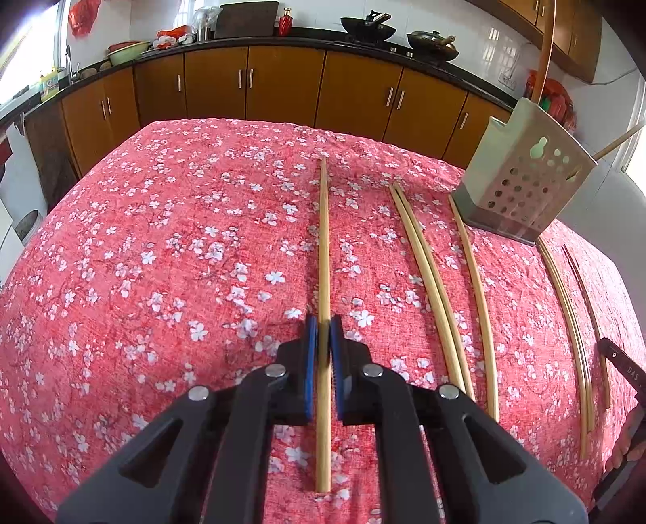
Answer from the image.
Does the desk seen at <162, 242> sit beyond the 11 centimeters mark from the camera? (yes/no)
yes
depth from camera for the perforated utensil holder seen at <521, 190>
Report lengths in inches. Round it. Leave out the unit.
7
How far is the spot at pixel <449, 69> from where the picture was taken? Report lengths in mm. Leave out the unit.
1195
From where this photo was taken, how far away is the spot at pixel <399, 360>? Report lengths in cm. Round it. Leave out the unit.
13
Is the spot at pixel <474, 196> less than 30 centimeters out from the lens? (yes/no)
yes
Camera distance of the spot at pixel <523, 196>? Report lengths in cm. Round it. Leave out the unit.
18
